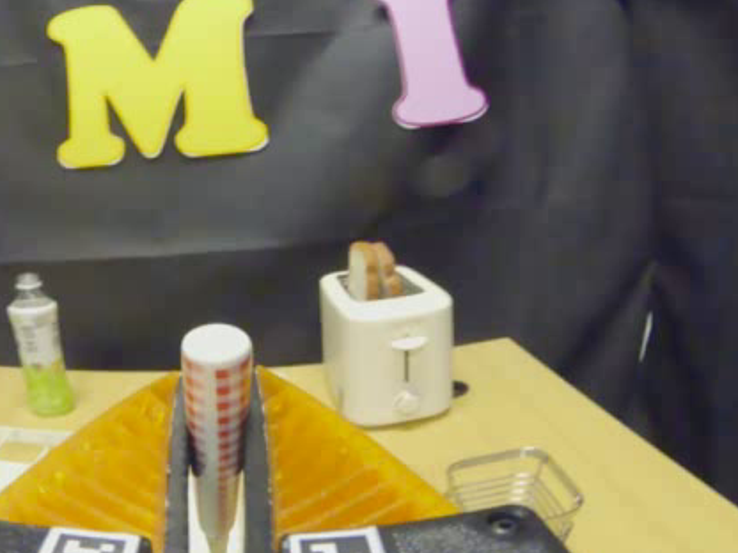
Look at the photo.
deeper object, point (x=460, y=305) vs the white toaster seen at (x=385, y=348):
point (x=460, y=305)
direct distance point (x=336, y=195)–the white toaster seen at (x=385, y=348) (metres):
0.382
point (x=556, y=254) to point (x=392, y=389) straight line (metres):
0.520
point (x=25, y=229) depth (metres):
0.798
